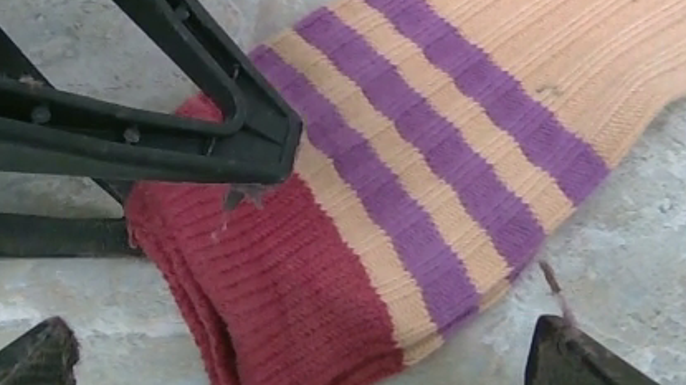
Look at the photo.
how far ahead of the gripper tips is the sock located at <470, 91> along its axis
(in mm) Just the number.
90
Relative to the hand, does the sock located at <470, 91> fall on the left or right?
right
